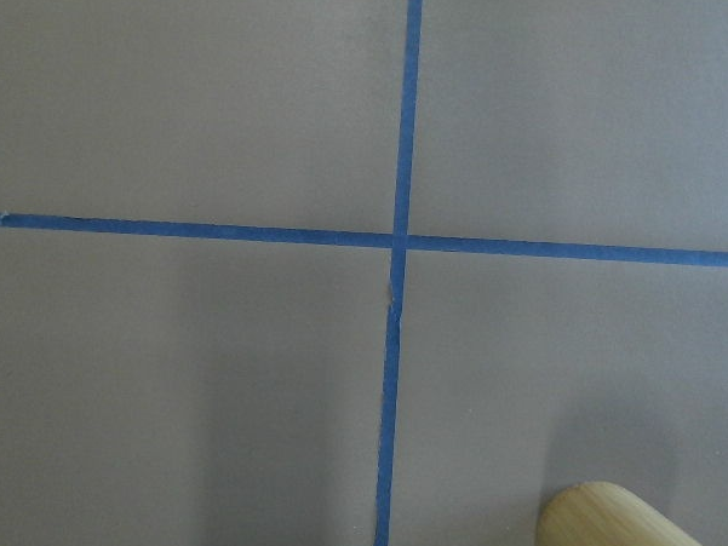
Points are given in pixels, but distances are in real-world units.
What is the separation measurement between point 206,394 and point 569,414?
24.9 cm

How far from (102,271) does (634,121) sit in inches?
15.33

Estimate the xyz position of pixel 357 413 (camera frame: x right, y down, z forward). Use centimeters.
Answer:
(-0.4, 9.6, 38.5)

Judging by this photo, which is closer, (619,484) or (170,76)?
(619,484)

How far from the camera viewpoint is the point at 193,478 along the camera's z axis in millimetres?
386

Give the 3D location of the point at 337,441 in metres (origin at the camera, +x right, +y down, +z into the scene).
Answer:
(-0.018, 0.115, 0.384)

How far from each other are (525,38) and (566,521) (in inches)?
12.80

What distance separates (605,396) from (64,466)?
37.4cm

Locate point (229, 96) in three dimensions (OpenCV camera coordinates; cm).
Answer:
(-9.6, -12.7, 40.4)

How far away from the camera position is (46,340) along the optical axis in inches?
15.64

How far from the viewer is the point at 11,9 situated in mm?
415

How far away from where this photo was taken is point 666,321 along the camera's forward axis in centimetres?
38.0

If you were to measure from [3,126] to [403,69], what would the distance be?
29.3 centimetres

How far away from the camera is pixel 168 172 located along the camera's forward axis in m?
0.402

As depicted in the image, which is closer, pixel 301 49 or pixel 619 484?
pixel 619 484

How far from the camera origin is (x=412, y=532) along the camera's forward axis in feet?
1.238

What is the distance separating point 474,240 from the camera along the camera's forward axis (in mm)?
389

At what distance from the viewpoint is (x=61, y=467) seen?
0.391 m

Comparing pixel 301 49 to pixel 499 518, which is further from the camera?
pixel 301 49

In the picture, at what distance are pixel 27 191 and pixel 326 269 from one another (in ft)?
0.729

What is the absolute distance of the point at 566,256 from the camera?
386mm
